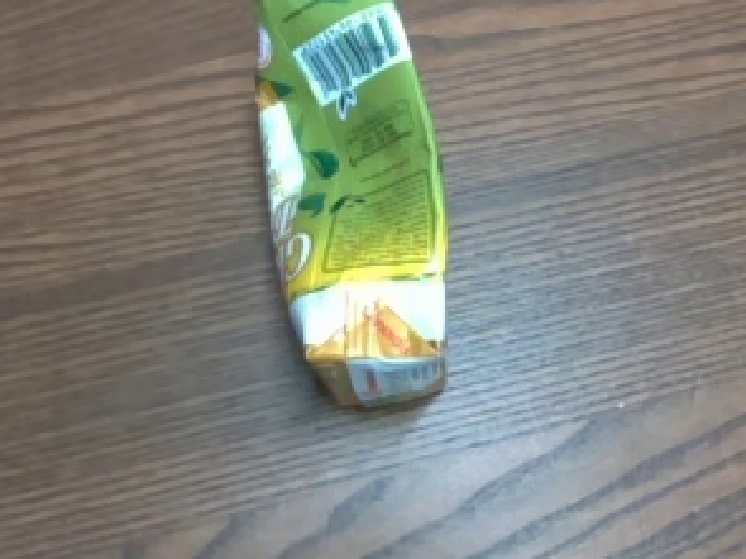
Prompt: The barcode at (x=360, y=46), length end to end? Roughly is fine.
Response: 3 cm

Prompt: I'm curious how wide the barcode at (x=360, y=46) is. Roughly is fine.
Response: 2 cm

Prompt: Estimate depth: the barcode at (x=360, y=46). Roughly is fine.
Response: 24 cm

Prompt: Depth to the green packet at (x=347, y=132), please. Roughly is fine.
Response: 24 cm

